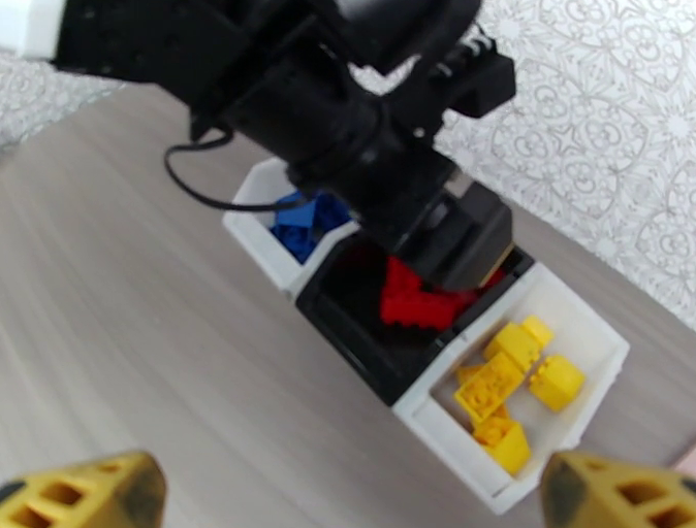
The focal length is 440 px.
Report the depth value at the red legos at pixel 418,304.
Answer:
36.9 cm
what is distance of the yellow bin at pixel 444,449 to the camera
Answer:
28.8 cm
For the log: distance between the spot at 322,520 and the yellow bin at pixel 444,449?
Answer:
10.4 cm
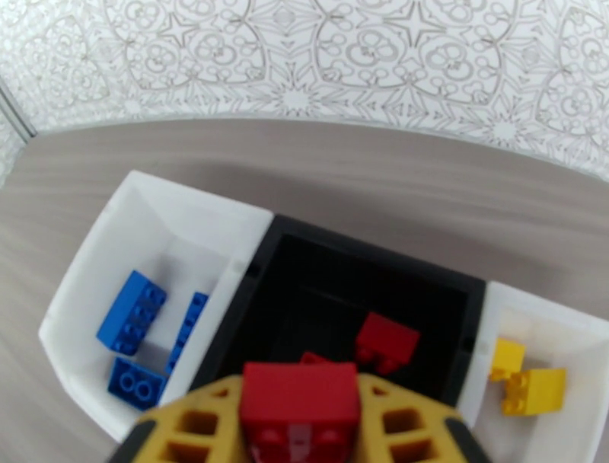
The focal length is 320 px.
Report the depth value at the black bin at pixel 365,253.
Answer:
15.6 cm
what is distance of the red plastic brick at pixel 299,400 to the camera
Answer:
7.4 cm
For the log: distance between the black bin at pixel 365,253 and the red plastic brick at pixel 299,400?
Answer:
9.4 cm
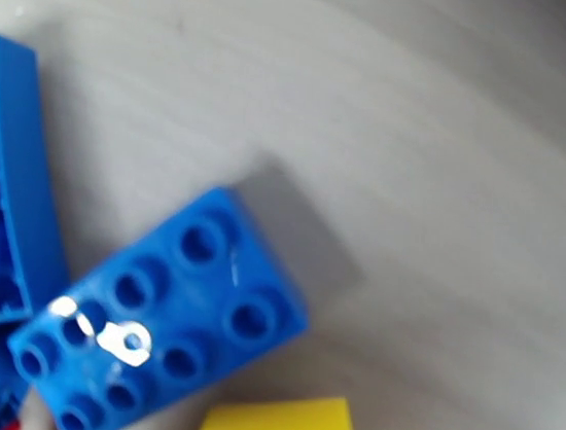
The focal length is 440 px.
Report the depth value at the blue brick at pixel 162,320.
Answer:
7.8 cm
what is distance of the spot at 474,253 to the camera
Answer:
9.2 cm
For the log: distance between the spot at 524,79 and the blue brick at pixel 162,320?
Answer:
9.8 cm
